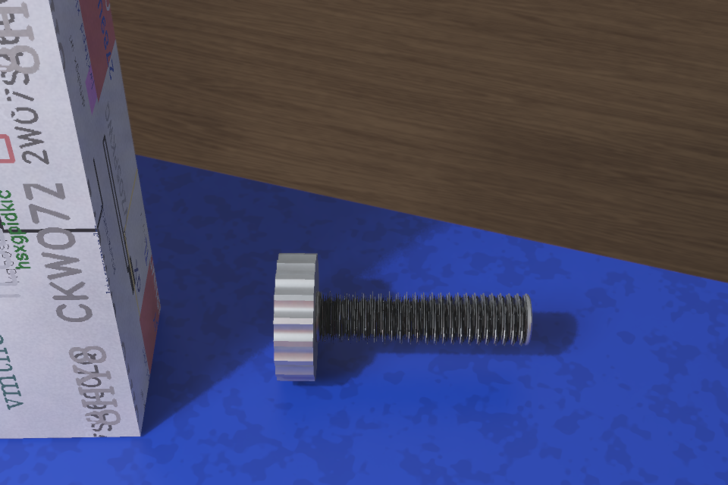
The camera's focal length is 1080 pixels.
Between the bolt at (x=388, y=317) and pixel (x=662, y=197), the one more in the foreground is the bolt at (x=388, y=317).
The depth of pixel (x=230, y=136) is 1797 mm.
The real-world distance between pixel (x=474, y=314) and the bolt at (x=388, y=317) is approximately 25 mm.
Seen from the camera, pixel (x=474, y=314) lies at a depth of 319 mm.
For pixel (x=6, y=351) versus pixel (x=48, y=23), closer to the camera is pixel (x=48, y=23).
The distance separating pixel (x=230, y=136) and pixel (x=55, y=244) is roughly 1551 mm.
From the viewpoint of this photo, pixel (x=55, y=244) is 263 mm away.
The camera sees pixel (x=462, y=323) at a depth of 320 mm.
